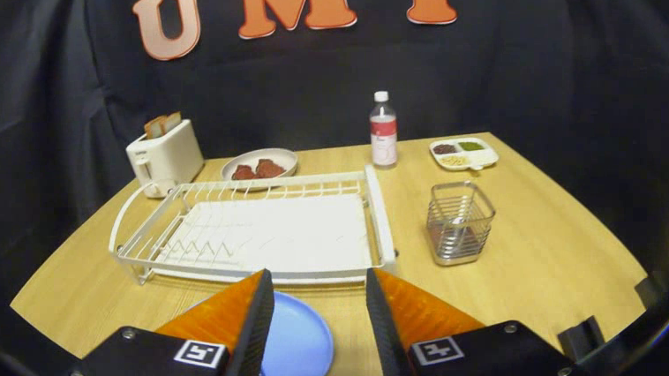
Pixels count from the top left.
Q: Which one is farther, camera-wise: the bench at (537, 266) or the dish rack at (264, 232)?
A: dish rack
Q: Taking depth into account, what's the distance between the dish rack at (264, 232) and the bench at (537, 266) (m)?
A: 0.436
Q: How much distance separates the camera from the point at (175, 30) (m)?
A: 0.661
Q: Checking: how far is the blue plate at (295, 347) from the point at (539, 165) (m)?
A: 0.989
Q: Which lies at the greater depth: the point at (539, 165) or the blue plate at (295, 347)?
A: point at (539, 165)
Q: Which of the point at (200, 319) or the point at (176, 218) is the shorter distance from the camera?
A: point at (200, 319)
